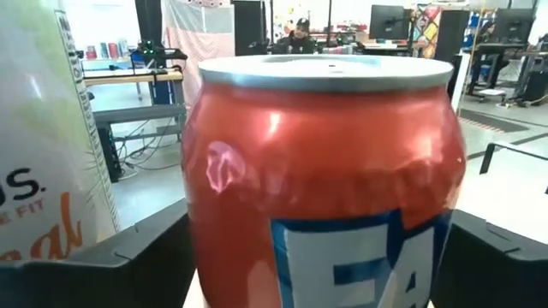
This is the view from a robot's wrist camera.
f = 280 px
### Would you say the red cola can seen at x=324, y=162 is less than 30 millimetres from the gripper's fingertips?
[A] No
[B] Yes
A

